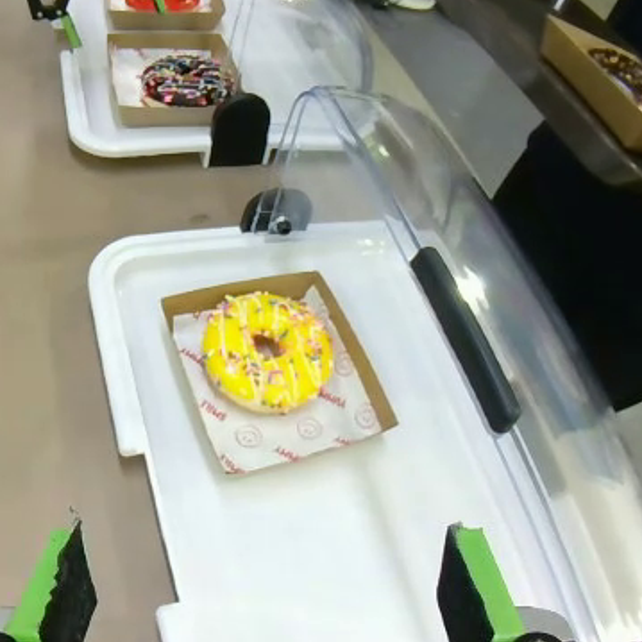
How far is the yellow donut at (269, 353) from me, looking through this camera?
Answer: 0.451 m
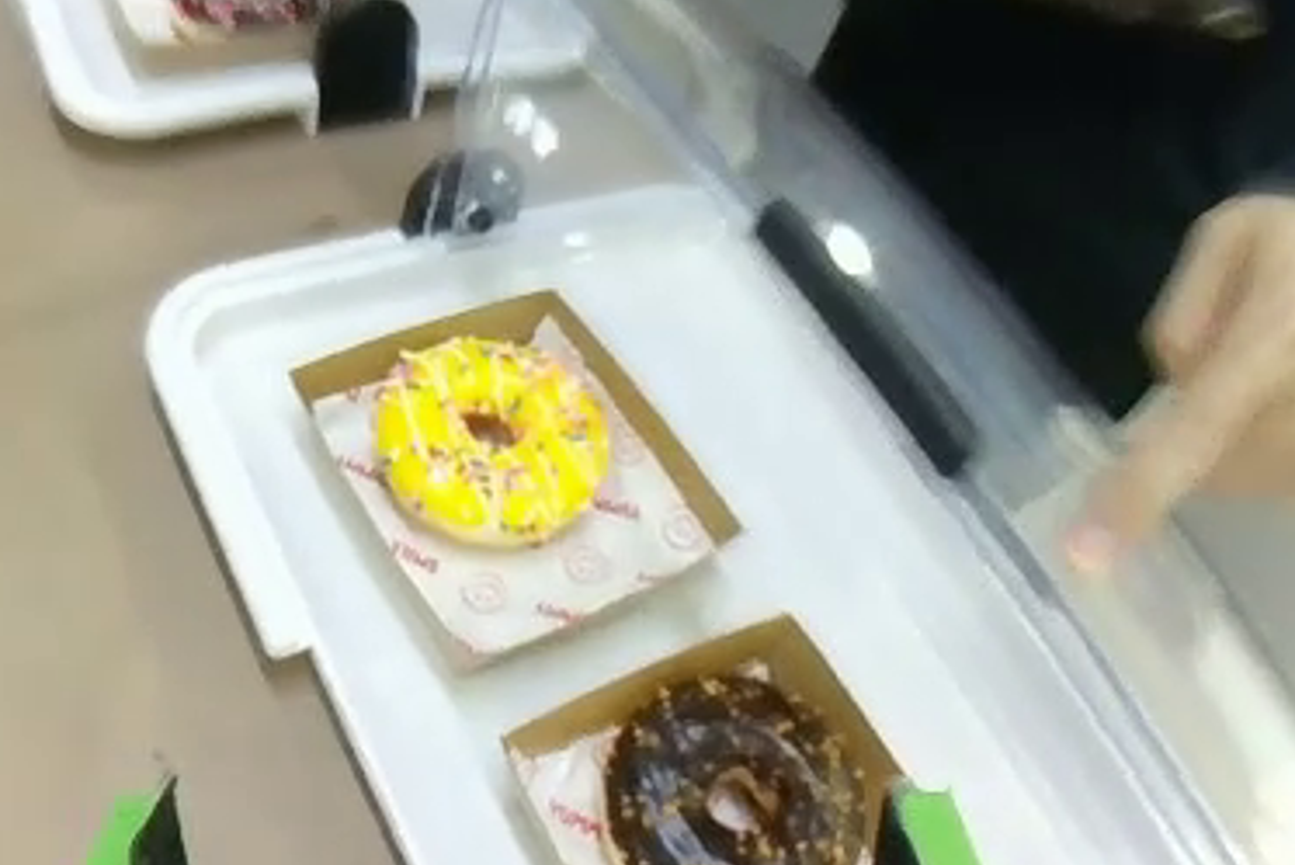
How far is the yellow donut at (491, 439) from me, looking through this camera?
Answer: 0.491 m
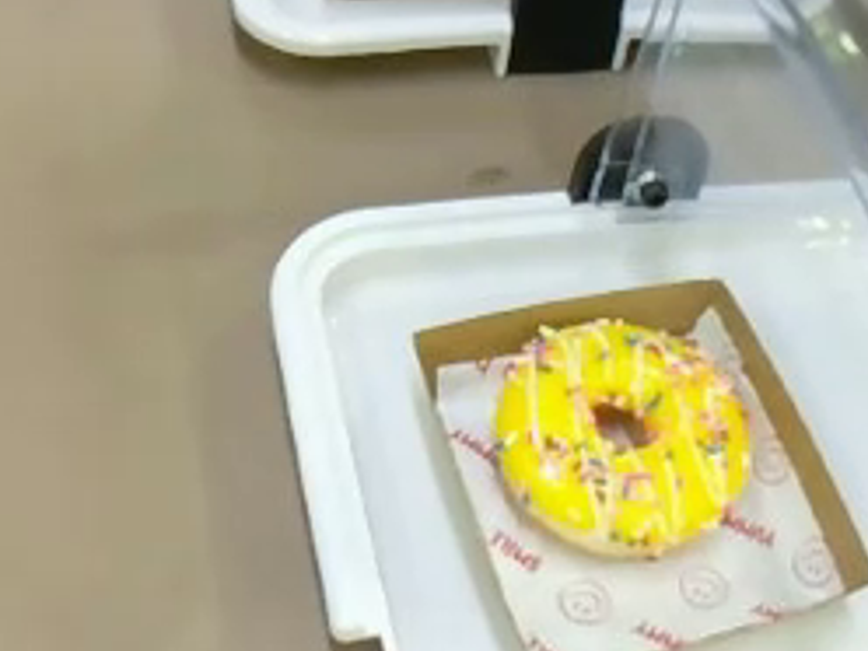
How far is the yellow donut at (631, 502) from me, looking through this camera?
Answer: 0.438 m
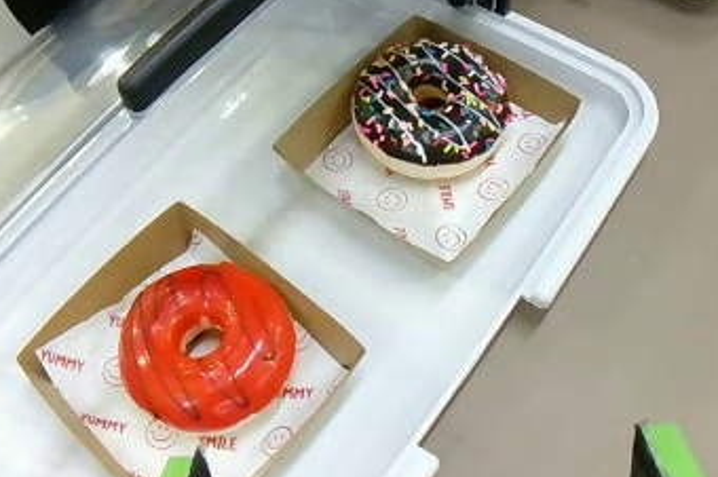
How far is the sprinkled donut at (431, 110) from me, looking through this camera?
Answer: 0.446 m
